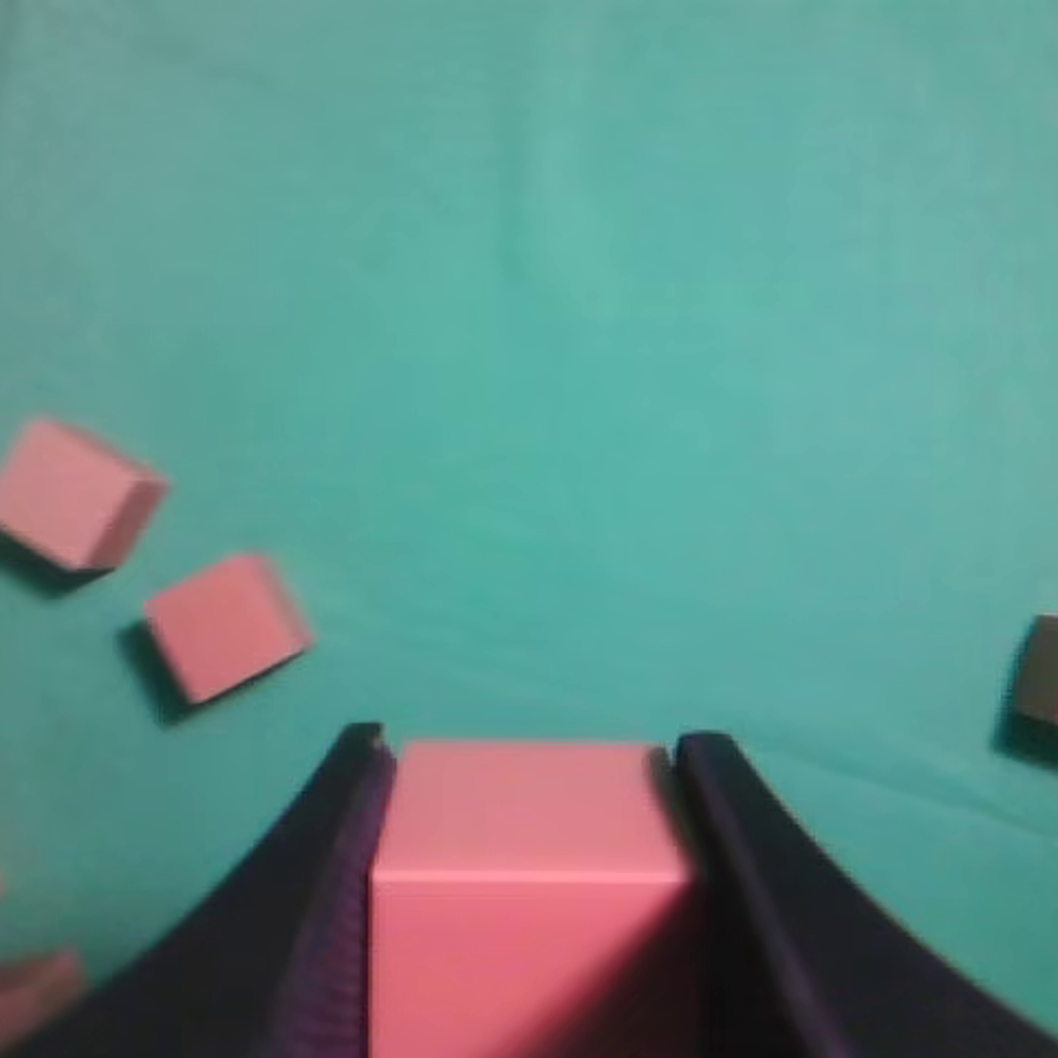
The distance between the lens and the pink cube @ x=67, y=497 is 287 mm.
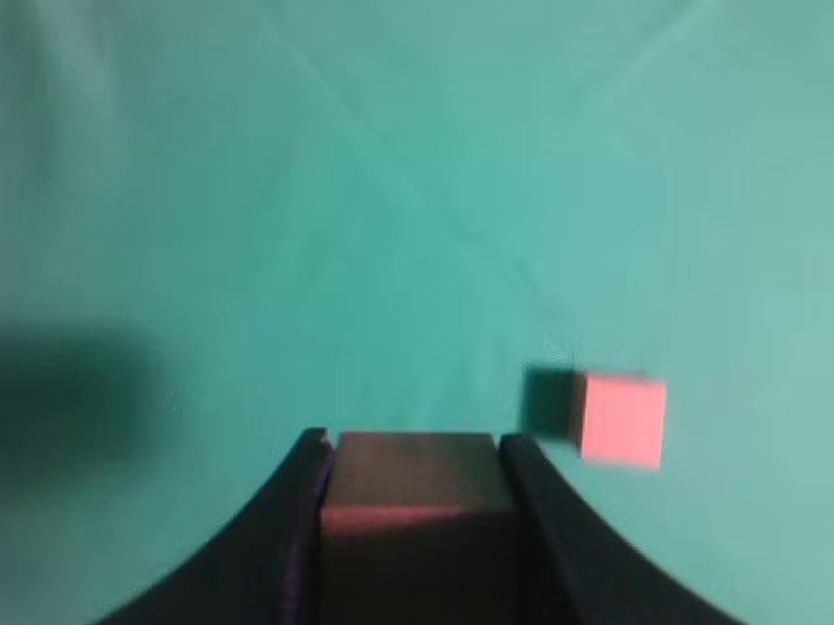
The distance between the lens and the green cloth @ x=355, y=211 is 281 mm.
